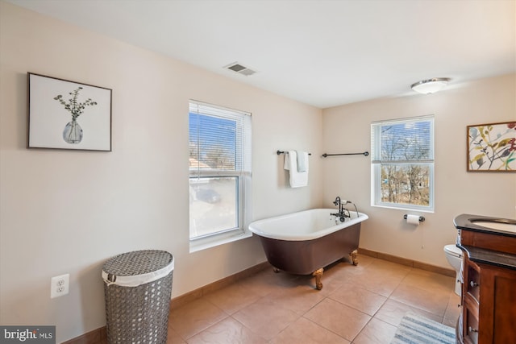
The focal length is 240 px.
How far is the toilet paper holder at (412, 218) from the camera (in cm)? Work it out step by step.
Opposite edges: (403, 218), (424, 220)
Real span ≈ 27.1 cm
Span in pixels = √((424 − 403)² + (220 − 218)²) = 21 px
Distance from the camera = focal length × real span / span in pixels = 240 × 27.1 / 21 = 309.7 cm
